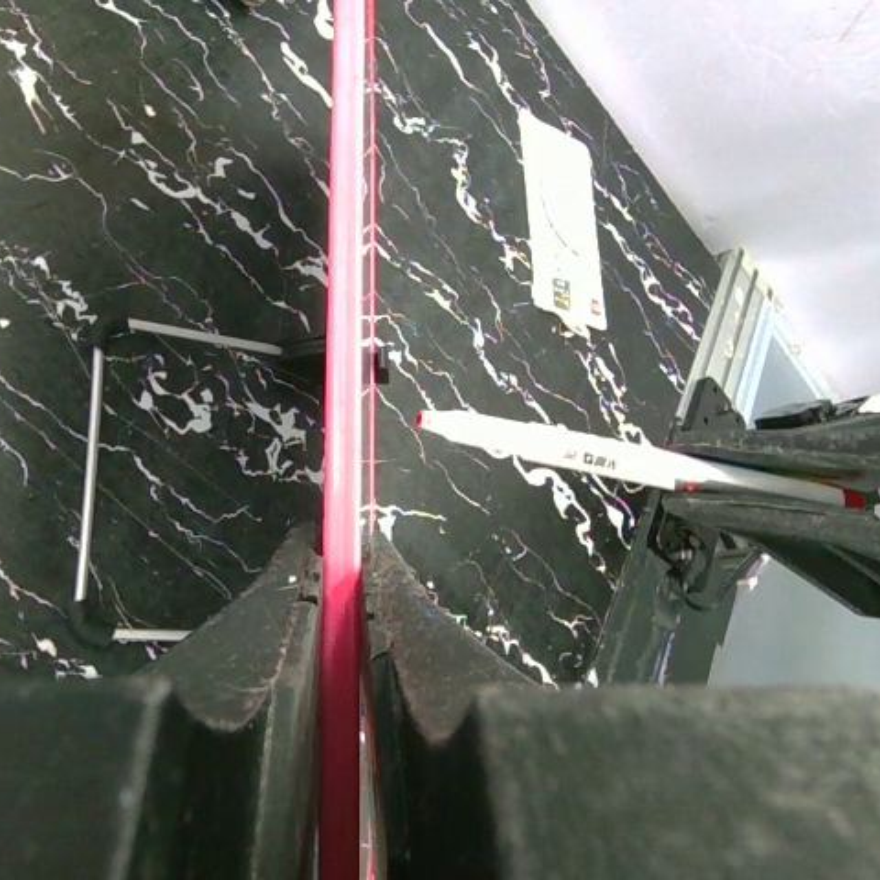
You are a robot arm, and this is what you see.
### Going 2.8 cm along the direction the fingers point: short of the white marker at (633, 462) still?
Yes.

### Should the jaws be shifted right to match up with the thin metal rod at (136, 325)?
No.

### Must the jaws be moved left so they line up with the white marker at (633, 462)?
No.

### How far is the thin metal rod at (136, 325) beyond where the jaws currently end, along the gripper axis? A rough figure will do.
0.22 m or so.

